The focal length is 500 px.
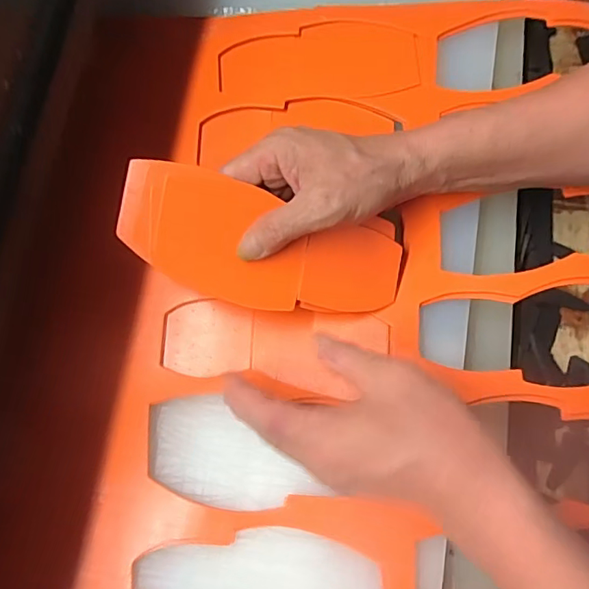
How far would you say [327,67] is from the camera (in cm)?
42.5

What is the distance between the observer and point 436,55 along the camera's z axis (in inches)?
16.32

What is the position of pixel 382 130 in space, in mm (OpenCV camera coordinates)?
(70, -131, 398)

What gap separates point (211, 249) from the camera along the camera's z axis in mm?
318

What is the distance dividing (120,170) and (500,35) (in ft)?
1.184

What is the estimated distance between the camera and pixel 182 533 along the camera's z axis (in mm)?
333

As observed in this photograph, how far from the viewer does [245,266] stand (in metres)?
0.323

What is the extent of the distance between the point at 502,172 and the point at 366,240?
9.8cm

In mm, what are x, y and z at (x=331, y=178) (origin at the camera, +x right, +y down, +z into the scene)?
(22, -69, 298)

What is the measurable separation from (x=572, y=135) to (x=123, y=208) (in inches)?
11.22

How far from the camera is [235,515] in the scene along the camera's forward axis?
0.334 metres

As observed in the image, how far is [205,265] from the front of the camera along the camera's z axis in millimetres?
319

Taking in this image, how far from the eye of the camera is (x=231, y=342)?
36.4 cm

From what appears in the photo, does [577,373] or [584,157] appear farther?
[577,373]

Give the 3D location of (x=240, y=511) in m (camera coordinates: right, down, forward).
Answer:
(-0.036, 0.145, 0.334)

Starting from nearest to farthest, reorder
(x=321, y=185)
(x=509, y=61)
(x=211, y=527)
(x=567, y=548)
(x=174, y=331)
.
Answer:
(x=567, y=548), (x=321, y=185), (x=211, y=527), (x=174, y=331), (x=509, y=61)

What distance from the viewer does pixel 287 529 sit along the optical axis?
33.1cm

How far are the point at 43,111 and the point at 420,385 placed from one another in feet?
1.403

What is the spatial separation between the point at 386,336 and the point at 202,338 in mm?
133

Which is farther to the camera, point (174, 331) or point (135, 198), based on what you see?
point (174, 331)

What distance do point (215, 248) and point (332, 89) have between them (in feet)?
0.663

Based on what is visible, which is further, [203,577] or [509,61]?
[509,61]

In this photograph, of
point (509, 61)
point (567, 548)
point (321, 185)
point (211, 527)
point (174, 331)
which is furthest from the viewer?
point (509, 61)
